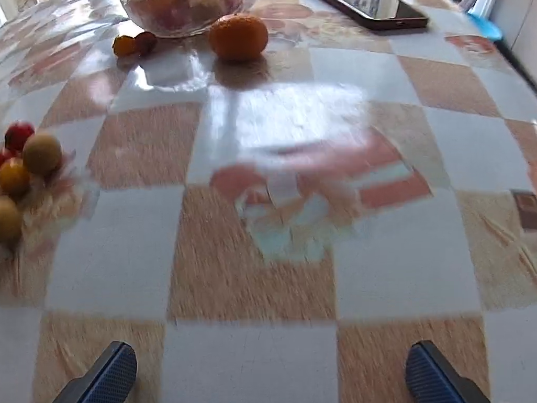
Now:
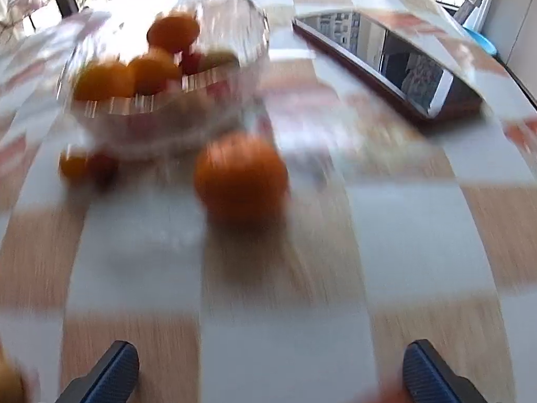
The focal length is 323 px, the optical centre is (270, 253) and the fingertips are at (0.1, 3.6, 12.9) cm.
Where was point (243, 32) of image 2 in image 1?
out of view
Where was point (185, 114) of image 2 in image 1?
[205, 7]
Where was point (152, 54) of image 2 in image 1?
out of view
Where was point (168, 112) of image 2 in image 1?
[194, 6]
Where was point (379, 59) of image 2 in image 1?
[360, 2]
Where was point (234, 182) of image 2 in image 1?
[235, 30]
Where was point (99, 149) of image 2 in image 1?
[144, 31]
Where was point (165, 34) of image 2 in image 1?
out of view
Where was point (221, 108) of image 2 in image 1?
[229, 7]
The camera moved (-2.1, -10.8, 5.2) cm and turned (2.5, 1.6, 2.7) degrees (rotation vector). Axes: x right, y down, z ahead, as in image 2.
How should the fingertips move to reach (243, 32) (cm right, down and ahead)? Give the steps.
Same point in image 1: out of view, so can't triangulate
Depth ≈ 16.8 cm
Right of the camera ≈ -1.7 cm
Down from the camera ≈ -13.9 cm
Offset = (right, down, depth) − fingertips = (-1.7, -13.9, 16.8) − (0.1, 3.6, 12.9) = (-1.8, -17.5, 3.9) cm
Would the fingertips close on that exact spot? no
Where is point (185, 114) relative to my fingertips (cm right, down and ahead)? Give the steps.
Same point in image 1: (205, 7)
Lens distortion: too large to triangulate
Depth ≈ 14.4 cm
Right of the camera ≈ -4.2 cm
Down from the camera ≈ -6.8 cm
Offset = (right, down, depth) − fingertips = (-4.2, -6.8, 14.4) − (0.1, 3.6, 12.9) = (-4.3, -10.4, 1.5) cm
Would the fingertips close on that exact spot? no
